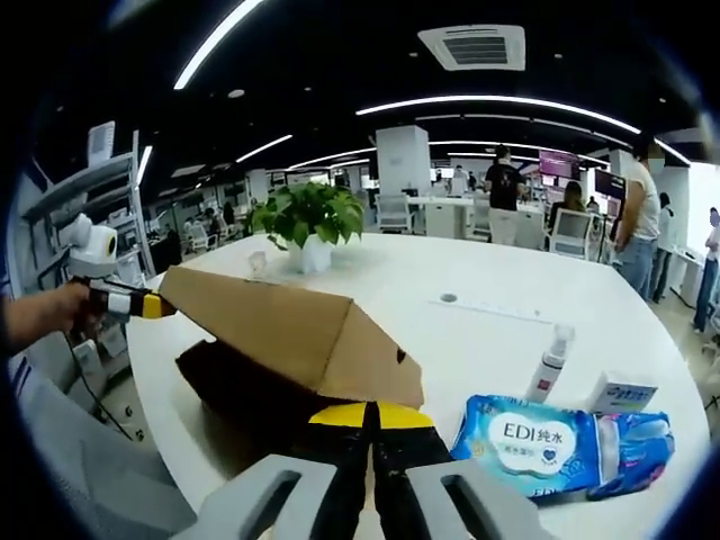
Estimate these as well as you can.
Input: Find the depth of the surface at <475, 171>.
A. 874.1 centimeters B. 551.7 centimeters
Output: B
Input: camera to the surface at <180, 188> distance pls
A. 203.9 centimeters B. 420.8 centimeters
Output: B
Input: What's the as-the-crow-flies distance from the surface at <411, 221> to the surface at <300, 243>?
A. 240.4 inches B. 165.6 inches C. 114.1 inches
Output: C
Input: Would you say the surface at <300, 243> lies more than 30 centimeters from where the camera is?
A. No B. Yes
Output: B
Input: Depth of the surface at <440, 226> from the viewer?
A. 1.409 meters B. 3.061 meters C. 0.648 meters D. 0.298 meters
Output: B
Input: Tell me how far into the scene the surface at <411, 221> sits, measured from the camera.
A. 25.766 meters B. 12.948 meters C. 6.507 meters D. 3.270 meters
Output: D
